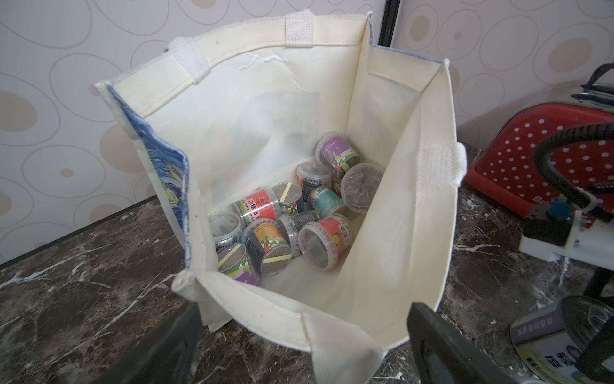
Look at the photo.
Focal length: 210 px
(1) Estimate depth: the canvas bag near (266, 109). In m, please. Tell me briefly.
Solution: The estimated depth of the canvas bag near (266, 109) from the camera is 0.345 metres.
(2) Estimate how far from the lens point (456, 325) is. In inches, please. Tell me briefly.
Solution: Looking through the camera, point (456, 325) is about 12.1 inches away.
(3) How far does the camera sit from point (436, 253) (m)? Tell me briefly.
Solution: The depth of point (436, 253) is 0.147 metres.
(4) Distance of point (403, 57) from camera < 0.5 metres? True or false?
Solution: True.
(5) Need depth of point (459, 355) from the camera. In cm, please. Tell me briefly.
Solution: The z-distance from the camera to point (459, 355) is 6.6 centimetres.
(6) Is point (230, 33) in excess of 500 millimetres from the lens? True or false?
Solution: False.
